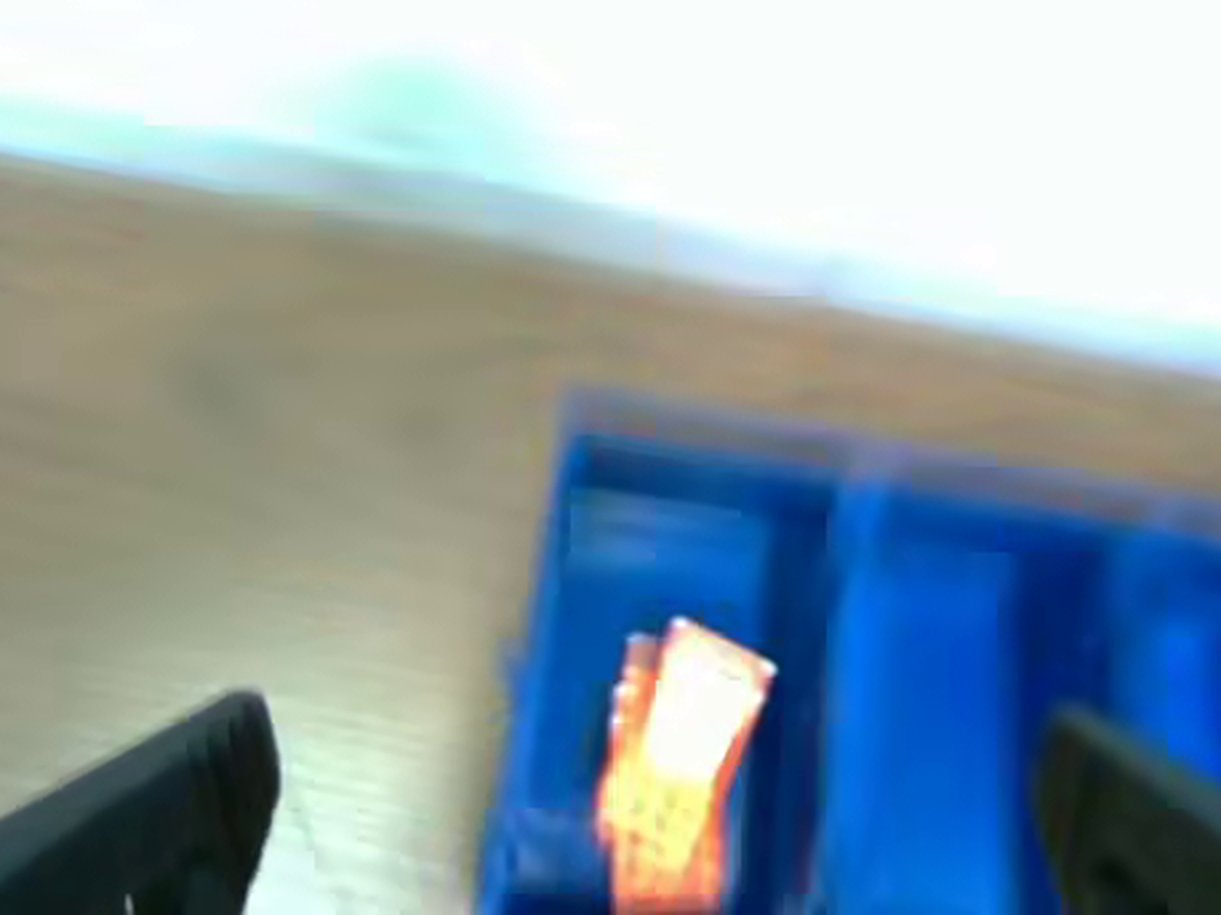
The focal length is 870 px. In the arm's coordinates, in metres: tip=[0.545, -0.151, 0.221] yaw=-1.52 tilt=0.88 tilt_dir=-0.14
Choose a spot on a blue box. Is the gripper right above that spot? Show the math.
Blue box: pixel (966, 593)
Going straight down, the gripper lands at: (531, 779)
Gap right in the image: about 0.169 m
Gap up in the image: about 0.077 m
Image right, in the arm's axes = (cos(yaw), sin(yaw)) = (cos(-1.52), sin(-1.52)) = (0.051, -0.999)
Image up, in the arm's axes = (-sin(yaw), cos(yaw)) = (0.999, 0.051)
Move = gap right * image right + gap up * image up = 0.169 * (0.051, -0.999) + 0.077 * (0.999, 0.051) = (0.086, -0.165) m
New position = tip + move = (0.545, -0.151) + (0.086, -0.165) = (0.631, -0.316) m
Length of the move = sqrt(0.086^2 + (-0.165)^2) = 0.186 m
Lined up (within 0.02 m)? 0.186 >= 0.02, so no
